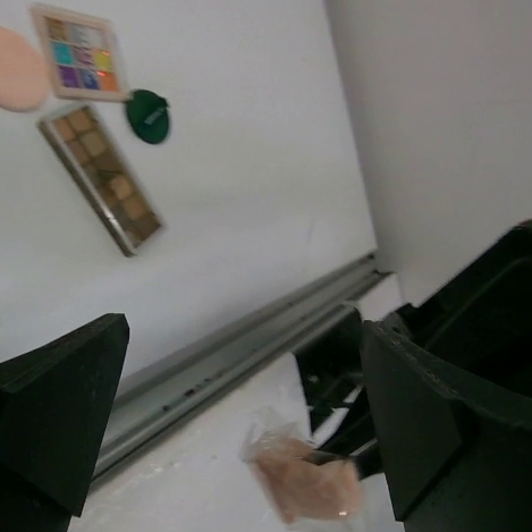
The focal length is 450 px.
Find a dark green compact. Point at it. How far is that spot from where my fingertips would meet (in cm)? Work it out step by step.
Where the fingertips would meet: pixel (240, 326), depth ≈ 14.9 cm
Dark green compact: pixel (148, 116), depth ≈ 42.0 cm
Forward = object depth − fingertip depth = 42.0 − 14.9 = 27.1 cm
Right of the fingertips ≈ -9.8 cm
Down from the fingertips ≈ -16.8 cm
Total distance = √(forward² + right² + down²) = √(27.1² + (-9.8)² + (-16.8)²) = 33.4 cm
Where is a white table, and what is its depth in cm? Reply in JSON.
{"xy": [236, 170], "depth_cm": 53.1}
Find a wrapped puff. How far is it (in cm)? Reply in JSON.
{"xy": [304, 486], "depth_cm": 16.4}
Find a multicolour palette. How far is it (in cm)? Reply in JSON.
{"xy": [79, 51], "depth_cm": 37.2}
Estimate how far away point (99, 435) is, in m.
0.125
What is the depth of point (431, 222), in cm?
81.3
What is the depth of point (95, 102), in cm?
38.3
